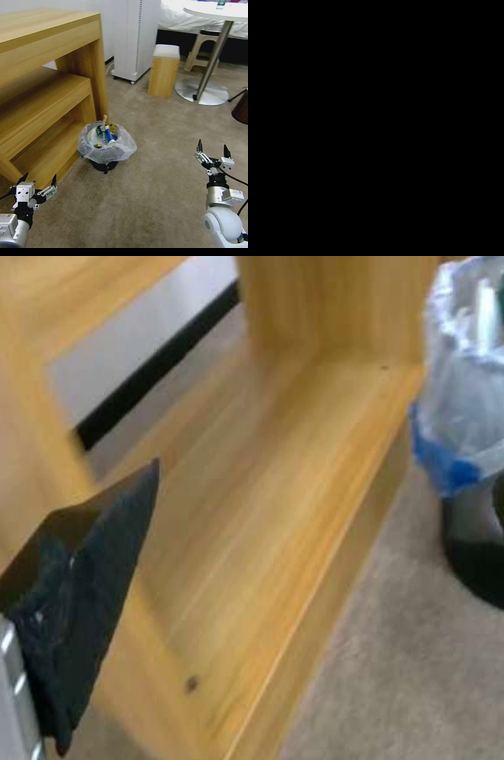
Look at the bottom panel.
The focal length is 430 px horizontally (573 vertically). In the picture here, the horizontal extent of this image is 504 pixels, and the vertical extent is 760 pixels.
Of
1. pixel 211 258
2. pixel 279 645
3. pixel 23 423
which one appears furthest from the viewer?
pixel 211 258

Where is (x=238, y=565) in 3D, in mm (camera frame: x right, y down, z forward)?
(-16, 54, 549)

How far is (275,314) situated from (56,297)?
66.2 centimetres

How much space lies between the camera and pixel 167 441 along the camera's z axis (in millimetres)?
743

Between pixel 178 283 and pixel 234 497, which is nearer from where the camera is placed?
pixel 234 497

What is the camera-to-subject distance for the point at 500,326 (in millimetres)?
445

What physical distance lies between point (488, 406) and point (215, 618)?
1.100 feet

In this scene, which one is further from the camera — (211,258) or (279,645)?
(211,258)

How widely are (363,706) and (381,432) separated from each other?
28.7 cm

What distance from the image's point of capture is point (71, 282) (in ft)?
0.640

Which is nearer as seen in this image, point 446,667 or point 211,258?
point 446,667

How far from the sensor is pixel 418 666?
52.9 cm

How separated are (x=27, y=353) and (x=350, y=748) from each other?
46.0cm

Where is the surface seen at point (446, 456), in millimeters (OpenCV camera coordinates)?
(195, -39, 413)

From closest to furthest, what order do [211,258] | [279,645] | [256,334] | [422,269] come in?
[279,645] → [422,269] → [256,334] → [211,258]

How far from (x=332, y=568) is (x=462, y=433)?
202 millimetres

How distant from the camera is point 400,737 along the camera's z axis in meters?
0.489

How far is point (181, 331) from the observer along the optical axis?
3.500 ft

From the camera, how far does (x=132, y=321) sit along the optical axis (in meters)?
0.962

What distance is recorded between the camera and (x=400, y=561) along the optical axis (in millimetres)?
630

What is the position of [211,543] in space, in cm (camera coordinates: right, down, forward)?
(-5.3, 3.5, 58.0)

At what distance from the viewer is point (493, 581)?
52.9 cm

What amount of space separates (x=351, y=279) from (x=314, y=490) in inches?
11.42
